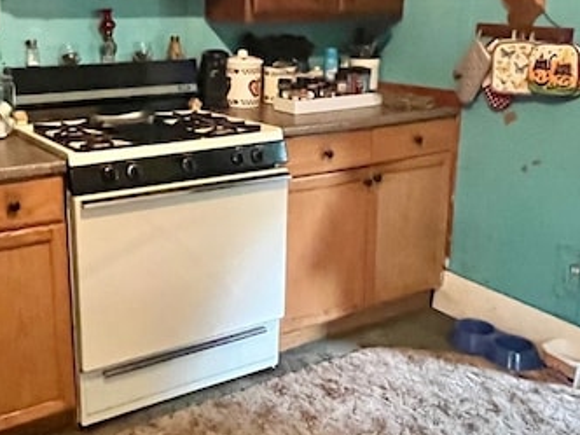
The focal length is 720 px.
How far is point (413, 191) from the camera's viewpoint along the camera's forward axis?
3.13 meters

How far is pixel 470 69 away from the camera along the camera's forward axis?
120 inches

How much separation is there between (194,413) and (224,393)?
0.53 ft

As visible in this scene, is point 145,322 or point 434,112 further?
point 434,112

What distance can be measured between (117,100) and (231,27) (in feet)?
2.14

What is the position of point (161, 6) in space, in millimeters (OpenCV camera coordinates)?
(-528, -871, 2866)

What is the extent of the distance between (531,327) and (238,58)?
64.2 inches

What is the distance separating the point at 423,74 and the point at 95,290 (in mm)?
1865

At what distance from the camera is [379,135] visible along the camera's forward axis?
9.56 ft

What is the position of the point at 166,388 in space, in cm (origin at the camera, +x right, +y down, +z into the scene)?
(-43, 60, 252)

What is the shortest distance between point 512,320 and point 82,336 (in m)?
1.82

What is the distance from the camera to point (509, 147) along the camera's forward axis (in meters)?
3.04

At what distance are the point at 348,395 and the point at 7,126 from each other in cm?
154

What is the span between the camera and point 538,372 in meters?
2.91

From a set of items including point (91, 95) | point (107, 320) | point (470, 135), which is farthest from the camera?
point (470, 135)

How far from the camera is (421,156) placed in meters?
3.12

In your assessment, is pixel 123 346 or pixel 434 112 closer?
pixel 123 346

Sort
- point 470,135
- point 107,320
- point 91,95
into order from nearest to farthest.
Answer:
1. point 107,320
2. point 91,95
3. point 470,135

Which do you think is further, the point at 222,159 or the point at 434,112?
the point at 434,112

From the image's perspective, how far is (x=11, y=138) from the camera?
2330 mm

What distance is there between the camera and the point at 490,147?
10.2ft

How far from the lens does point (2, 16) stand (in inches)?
97.6

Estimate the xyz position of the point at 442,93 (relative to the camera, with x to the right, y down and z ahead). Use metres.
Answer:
(0.67, -0.55, 3.23)
